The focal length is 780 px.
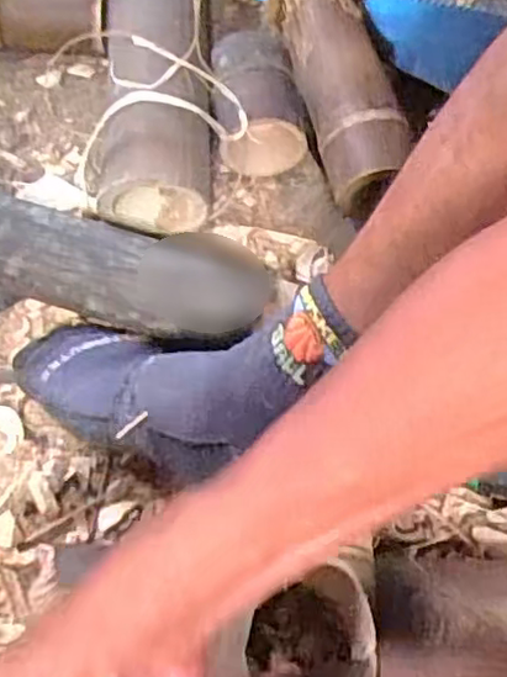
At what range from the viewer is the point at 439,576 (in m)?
0.47

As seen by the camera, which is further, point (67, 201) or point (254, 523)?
point (67, 201)

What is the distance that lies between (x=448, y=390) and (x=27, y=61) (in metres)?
0.55

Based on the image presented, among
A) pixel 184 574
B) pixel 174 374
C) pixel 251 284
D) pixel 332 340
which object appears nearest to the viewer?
pixel 184 574

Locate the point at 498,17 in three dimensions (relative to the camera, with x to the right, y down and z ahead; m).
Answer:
(0.213, -0.279, 0.631)

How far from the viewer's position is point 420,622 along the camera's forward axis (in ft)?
1.45

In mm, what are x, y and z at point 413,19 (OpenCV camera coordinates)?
(142, -285, 654)

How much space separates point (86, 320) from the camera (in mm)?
560

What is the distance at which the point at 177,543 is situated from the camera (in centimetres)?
28.4

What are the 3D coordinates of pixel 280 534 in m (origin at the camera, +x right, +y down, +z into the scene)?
(0.010, 0.069, 0.290)

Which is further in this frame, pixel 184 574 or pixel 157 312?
pixel 157 312

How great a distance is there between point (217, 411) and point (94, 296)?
5.54 inches

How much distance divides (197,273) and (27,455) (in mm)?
161

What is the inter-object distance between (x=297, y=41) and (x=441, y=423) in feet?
1.42

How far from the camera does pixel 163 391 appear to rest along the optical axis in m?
0.46

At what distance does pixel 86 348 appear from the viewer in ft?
1.74

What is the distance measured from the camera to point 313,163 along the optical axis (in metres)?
0.64

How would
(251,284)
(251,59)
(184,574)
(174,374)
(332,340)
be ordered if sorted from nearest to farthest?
(184,574) → (332,340) → (174,374) → (251,284) → (251,59)

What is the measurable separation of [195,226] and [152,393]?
18.5 cm

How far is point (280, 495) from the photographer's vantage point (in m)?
0.28

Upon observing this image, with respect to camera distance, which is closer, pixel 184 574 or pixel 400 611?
pixel 184 574

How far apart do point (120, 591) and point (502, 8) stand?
57.5cm

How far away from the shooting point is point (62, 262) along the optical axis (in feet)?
1.71
